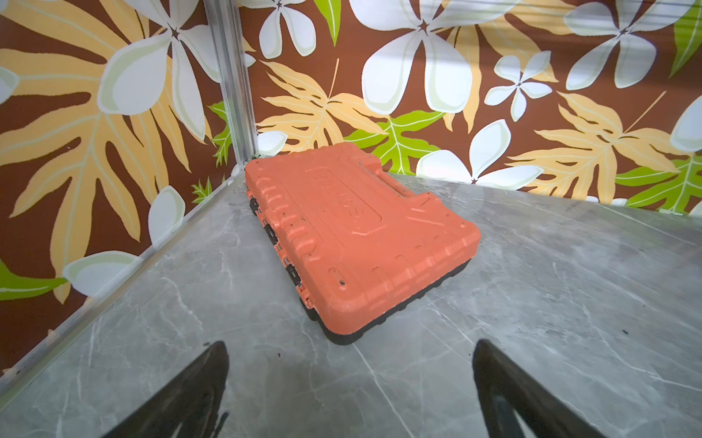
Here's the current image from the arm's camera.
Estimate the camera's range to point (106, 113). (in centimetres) roughly 26.9 centimetres
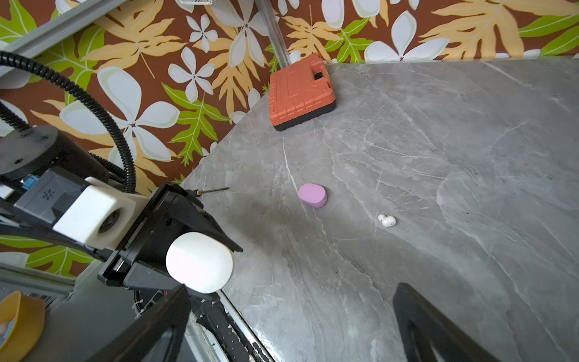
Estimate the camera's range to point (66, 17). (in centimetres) roughly 42.2 centimetres
